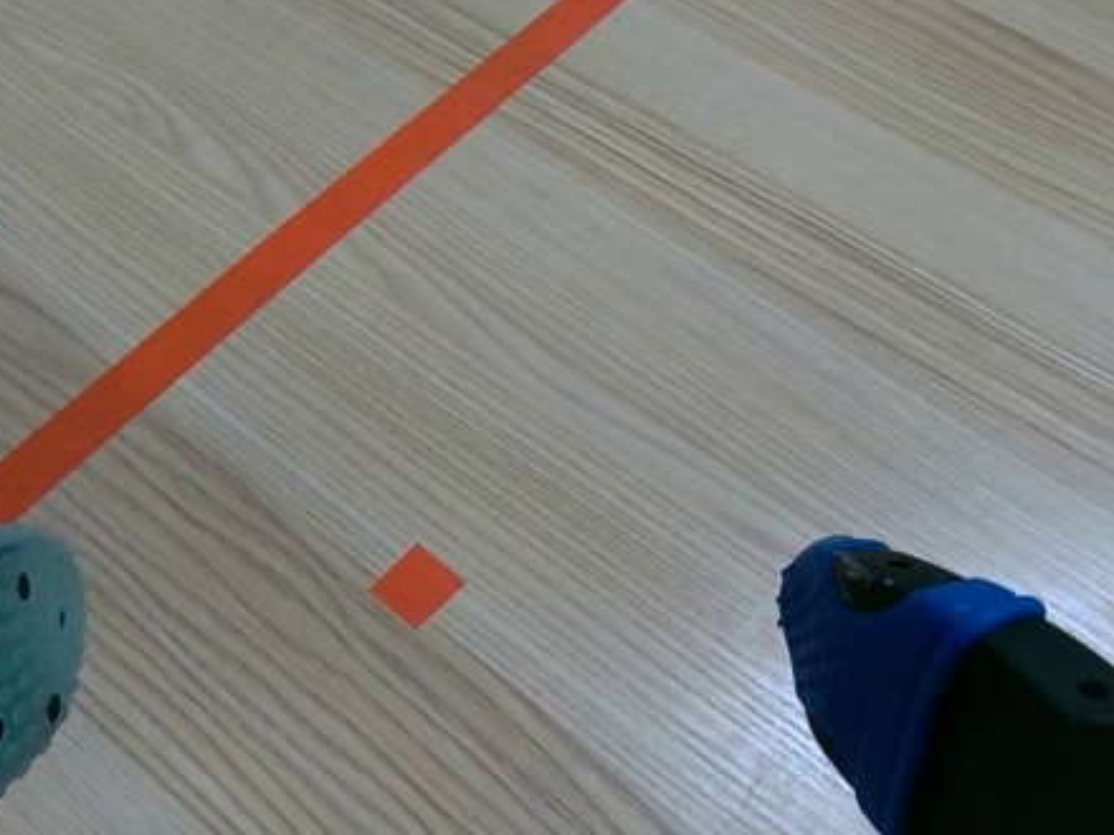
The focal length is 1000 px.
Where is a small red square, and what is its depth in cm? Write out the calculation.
Pixel: (416, 588)
Endpoints: (391, 611), (440, 563)
Size in pixels = √((440 − 391)² + (611 − 563)²) = 69 px
Physical size ≈ 2.0 cm
Distance = focal length × physical size / size in pixels = 1000 × 2.0 / 69 = 29.0 cm
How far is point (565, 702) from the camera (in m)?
0.273
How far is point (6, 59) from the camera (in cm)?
38.1
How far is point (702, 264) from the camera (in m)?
0.339
